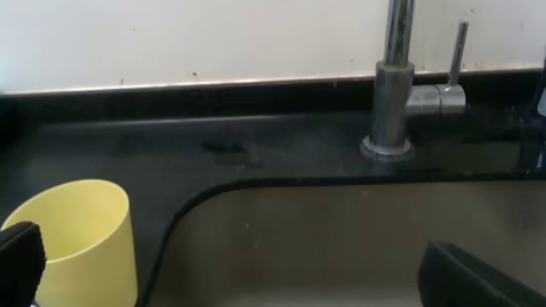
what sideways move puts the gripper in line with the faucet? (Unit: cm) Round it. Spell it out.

right: fifteen centimetres

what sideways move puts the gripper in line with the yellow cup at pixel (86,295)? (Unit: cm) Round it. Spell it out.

left: nine centimetres

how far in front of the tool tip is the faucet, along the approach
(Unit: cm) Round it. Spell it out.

twenty-seven centimetres

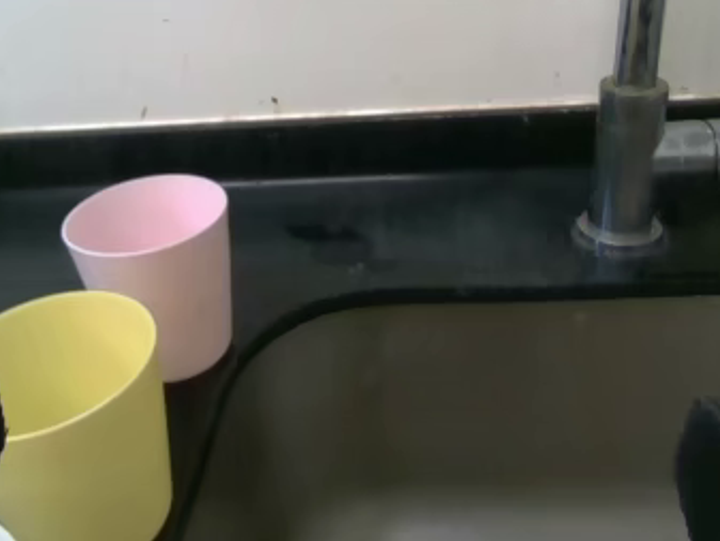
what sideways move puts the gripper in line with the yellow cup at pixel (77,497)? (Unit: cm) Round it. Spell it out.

left: nine centimetres

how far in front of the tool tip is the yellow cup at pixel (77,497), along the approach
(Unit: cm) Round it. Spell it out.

five centimetres

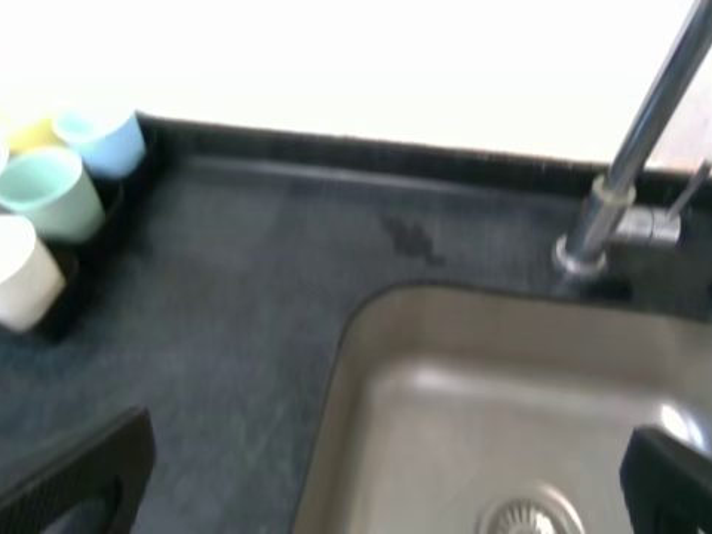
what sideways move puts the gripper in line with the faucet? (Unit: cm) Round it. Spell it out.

right: seventeen centimetres

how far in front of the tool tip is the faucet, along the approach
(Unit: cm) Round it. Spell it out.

thirty-six centimetres

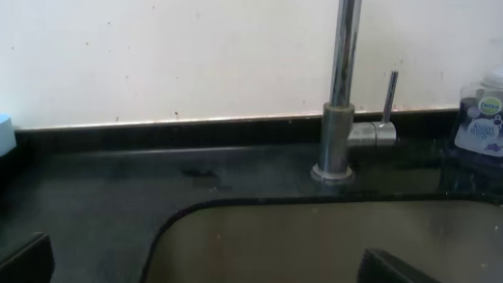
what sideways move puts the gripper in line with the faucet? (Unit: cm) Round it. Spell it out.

right: fifteen centimetres

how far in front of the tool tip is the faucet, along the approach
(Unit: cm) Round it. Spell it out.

twenty-seven centimetres

